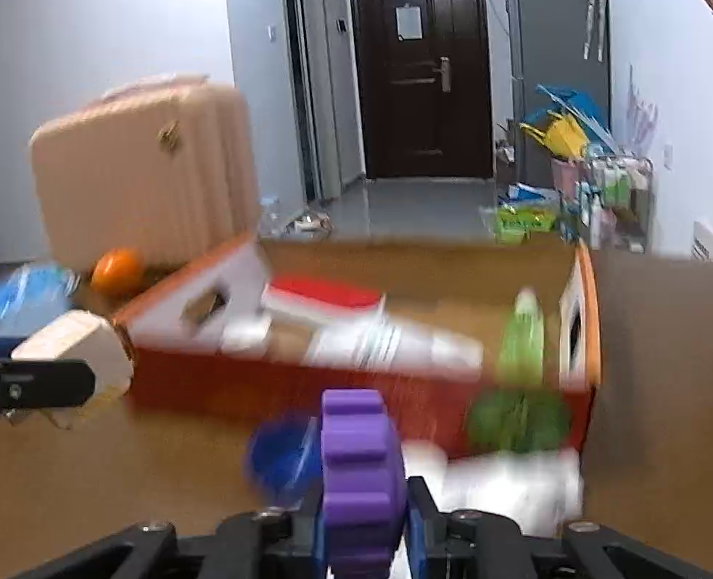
Range to the spot at pixel 368,32?
A) 453.3 centimetres B) 233.2 centimetres C) 880.9 centimetres D) 1712.0 centimetres
A
Range to the spot at pixel 190,155?
A) 60.7 centimetres B) 12.4 centimetres C) 35.8 centimetres D) 21.1 centimetres
A
Range to the spot at pixel 6,265?
A) 365.6 centimetres B) 780.0 centimetres
A
Range to the spot at pixel 706,469?
A) 26.7 centimetres B) 14.0 centimetres
A
Range to the spot at pixel 397,350?
A) 20.7 centimetres B) 37.2 centimetres
B
Range to the spot at pixel 639,455?
A) 74.3 centimetres B) 18.0 centimetres C) 28.9 centimetres D) 46.4 centimetres
C
